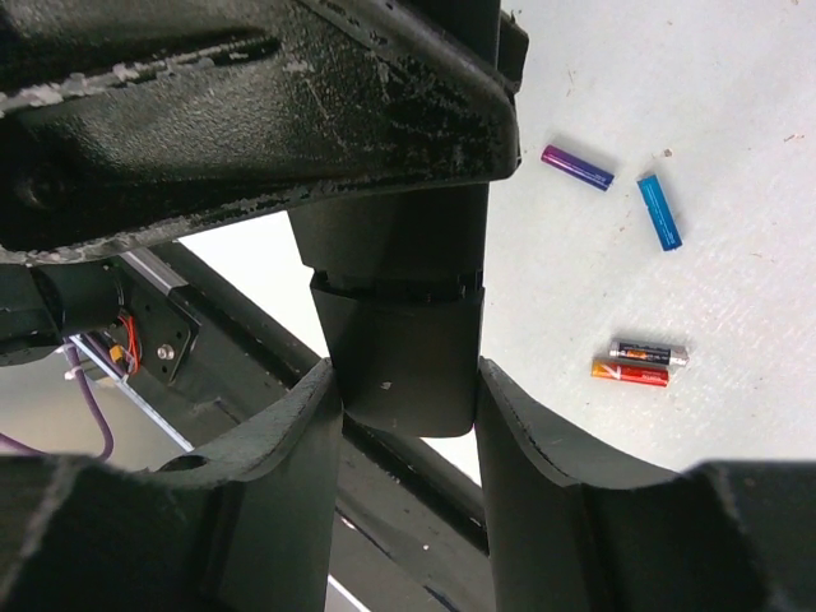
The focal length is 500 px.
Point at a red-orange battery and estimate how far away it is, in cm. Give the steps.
Pixel: (613, 370)
Edge pixels: (592, 367), (668, 379)
Apparent span = sqrt((668 - 592)**2 + (379 - 367)**2) = 77 px
Actual span ~ 4.4 cm
Depth = focal length * actual span / apparent span = 500 * 4.4 / 77 = 28.6 cm
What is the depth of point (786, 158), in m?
0.26
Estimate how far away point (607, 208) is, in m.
0.29
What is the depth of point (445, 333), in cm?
11.6
